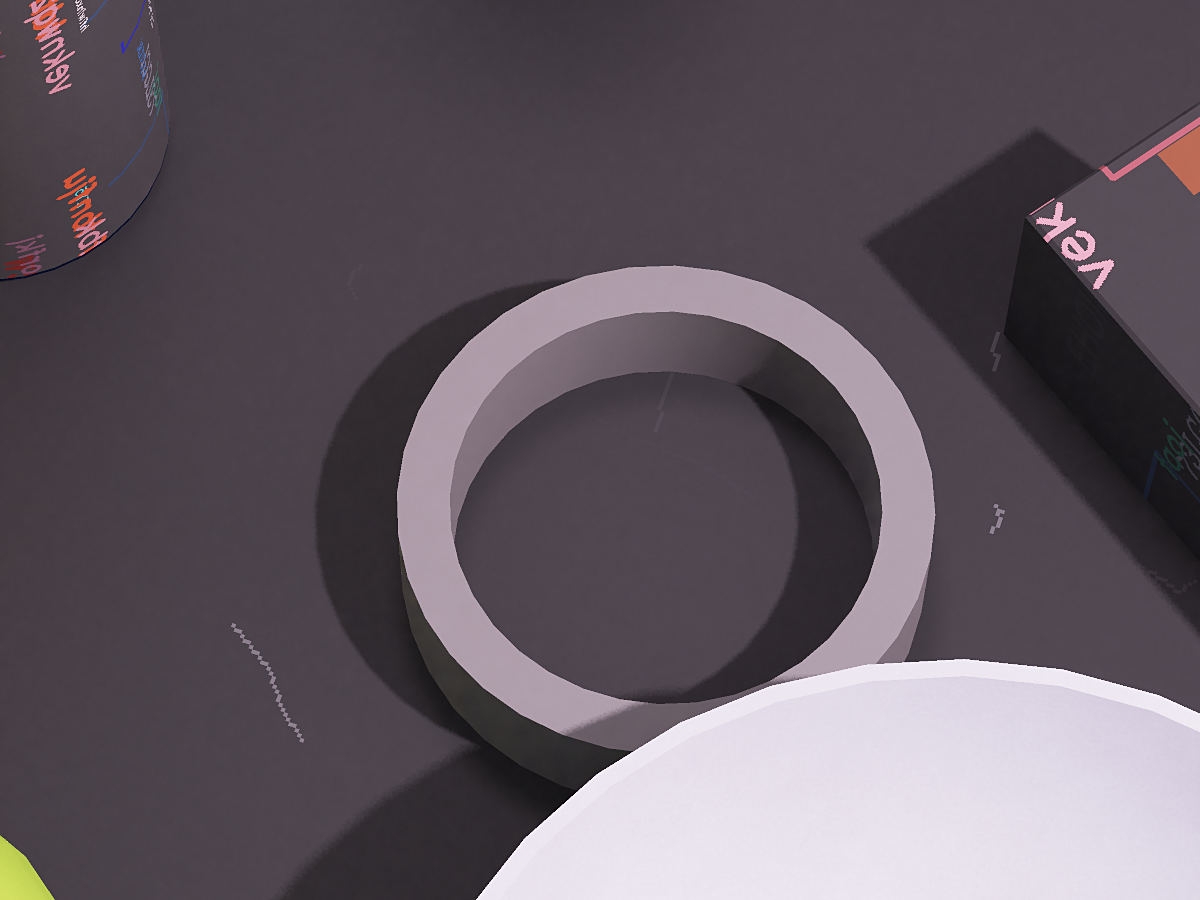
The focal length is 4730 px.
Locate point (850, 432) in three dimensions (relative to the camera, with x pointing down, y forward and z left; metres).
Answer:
(-0.003, 0.846, -0.045)

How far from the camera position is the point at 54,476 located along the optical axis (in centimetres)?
85.9

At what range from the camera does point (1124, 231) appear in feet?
2.719

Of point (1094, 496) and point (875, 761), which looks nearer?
point (875, 761)

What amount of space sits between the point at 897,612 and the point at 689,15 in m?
0.141

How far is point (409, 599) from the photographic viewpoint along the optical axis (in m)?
0.832

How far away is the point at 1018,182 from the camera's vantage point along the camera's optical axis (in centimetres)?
88.6

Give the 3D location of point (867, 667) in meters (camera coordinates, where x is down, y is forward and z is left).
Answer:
(0.036, 0.779, -0.044)

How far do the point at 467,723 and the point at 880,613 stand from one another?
0.252 ft

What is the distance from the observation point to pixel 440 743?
837 mm

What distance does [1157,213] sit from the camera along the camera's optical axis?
2.724 ft

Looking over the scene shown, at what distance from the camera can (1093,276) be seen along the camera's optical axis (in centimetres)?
82.5

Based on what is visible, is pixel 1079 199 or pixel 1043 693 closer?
pixel 1043 693

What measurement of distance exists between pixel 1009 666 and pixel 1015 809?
0.100 ft

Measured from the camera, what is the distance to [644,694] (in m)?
0.841

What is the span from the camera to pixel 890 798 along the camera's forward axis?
796 millimetres

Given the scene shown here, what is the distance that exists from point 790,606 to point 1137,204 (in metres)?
0.095

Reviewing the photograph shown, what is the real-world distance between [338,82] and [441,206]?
0.033 m

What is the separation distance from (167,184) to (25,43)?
3.45 inches

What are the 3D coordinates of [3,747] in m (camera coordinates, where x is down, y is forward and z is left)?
(0.053, 0.836, 0.105)
